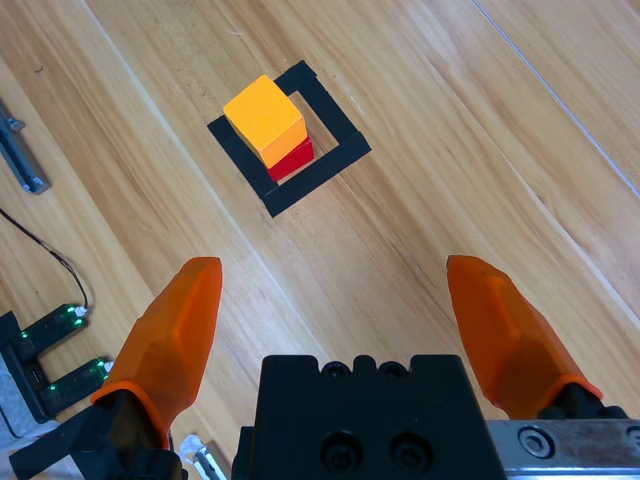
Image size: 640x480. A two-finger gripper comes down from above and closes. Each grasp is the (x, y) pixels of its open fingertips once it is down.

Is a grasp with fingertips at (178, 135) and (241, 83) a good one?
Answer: No

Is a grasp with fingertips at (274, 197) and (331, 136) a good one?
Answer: No

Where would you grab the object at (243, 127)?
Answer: [[238, 157], [302, 105]]

